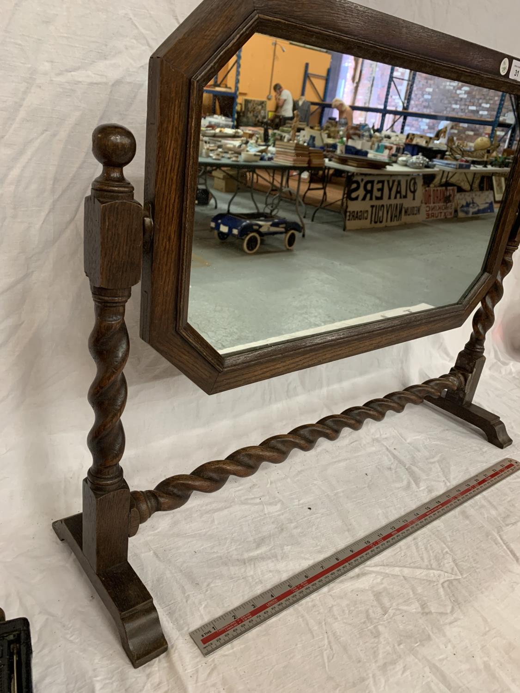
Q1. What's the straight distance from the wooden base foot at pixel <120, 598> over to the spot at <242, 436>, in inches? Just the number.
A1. 13.6

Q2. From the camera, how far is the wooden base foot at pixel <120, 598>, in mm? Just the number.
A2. 831

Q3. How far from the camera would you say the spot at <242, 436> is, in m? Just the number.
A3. 1.130

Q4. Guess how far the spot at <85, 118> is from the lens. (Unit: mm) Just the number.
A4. 853

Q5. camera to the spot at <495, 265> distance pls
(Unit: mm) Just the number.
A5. 1100

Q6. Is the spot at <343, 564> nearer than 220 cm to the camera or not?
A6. Yes.

